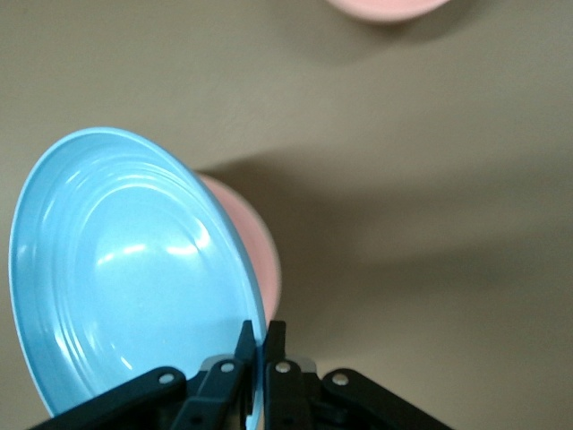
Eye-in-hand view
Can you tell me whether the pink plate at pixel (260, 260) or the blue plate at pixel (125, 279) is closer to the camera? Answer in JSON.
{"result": "blue plate"}
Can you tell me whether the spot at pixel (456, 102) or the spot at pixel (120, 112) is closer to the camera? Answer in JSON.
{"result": "spot at pixel (456, 102)"}
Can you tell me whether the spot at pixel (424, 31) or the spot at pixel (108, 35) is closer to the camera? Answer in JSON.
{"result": "spot at pixel (424, 31)"}
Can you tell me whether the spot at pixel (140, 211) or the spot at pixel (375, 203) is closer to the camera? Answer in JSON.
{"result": "spot at pixel (140, 211)"}
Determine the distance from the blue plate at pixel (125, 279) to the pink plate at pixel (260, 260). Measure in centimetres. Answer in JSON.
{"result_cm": 14.2}
